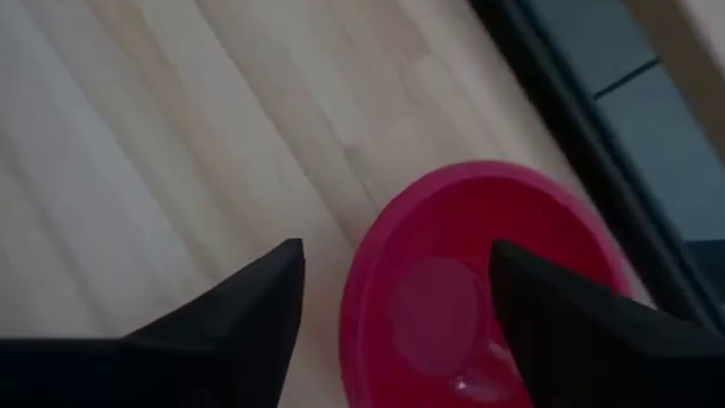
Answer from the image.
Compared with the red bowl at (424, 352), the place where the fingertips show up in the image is higher.
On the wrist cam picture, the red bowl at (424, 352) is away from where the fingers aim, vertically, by 7 centimetres down.
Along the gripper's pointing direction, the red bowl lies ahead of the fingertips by 4 centimetres.
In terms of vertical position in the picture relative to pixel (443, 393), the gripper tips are further up.
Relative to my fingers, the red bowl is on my right.
